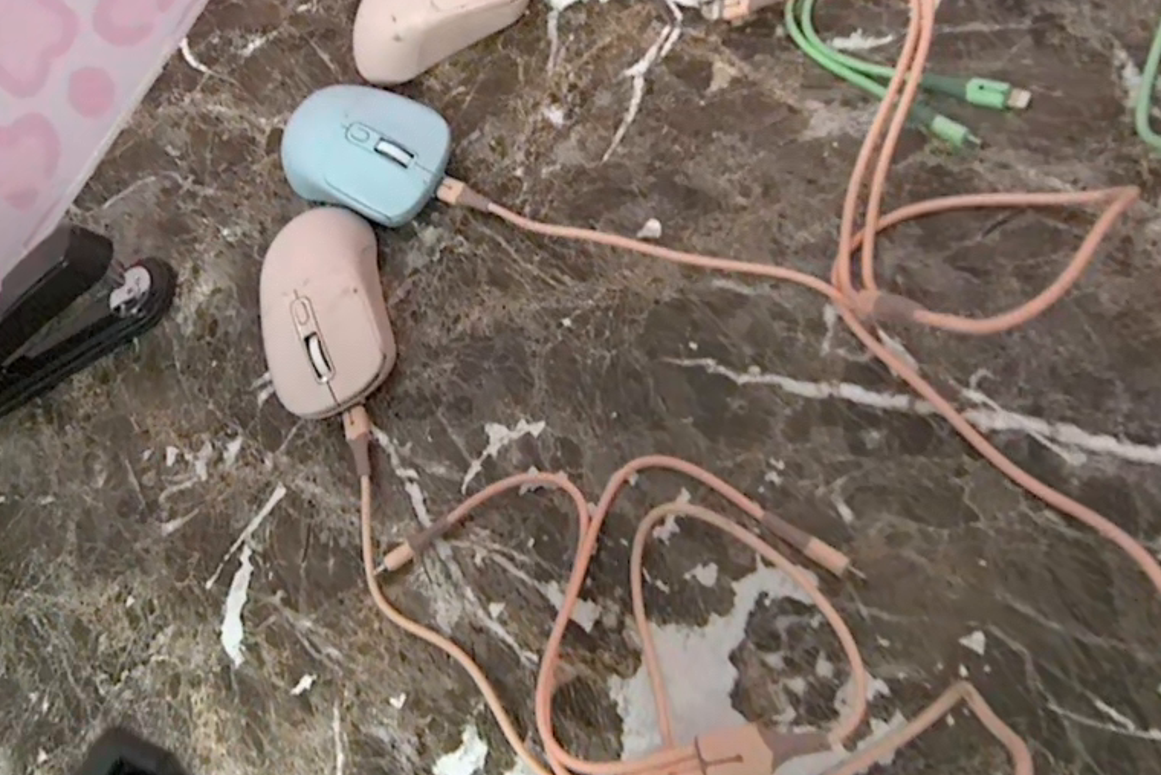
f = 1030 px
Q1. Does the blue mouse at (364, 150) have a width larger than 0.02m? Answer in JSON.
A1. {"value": true}

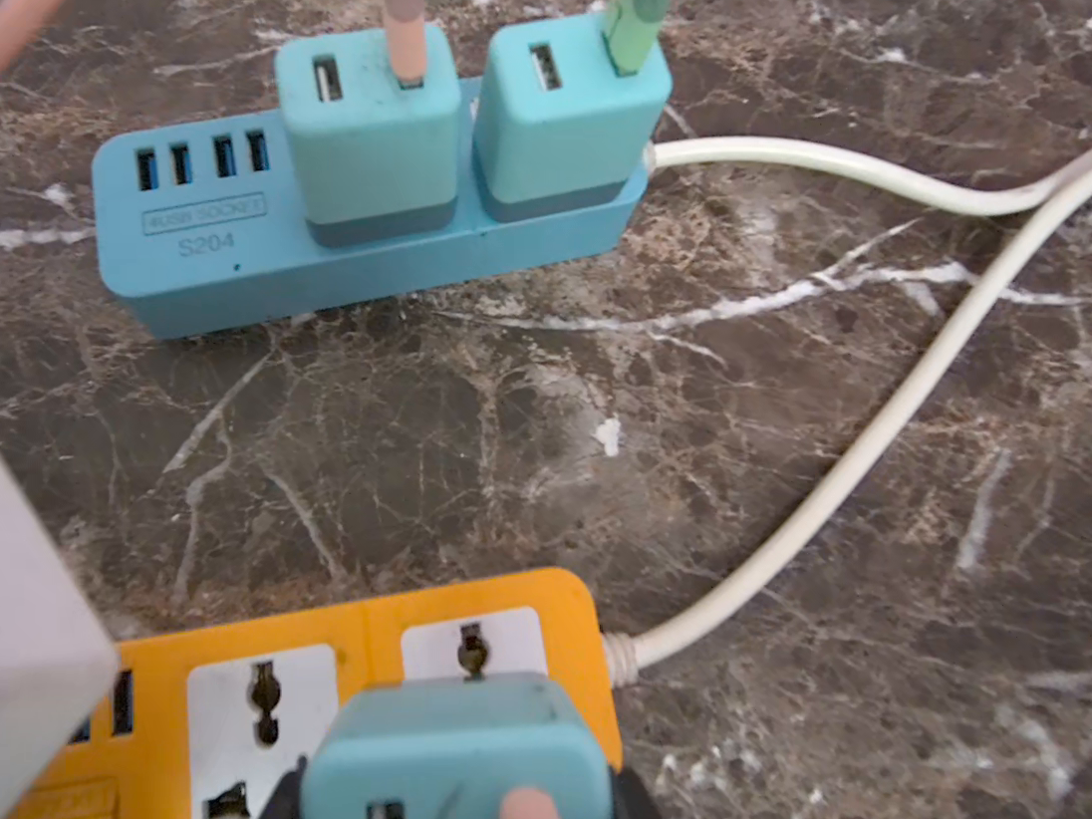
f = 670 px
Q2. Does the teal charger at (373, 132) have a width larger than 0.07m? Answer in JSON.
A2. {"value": false}

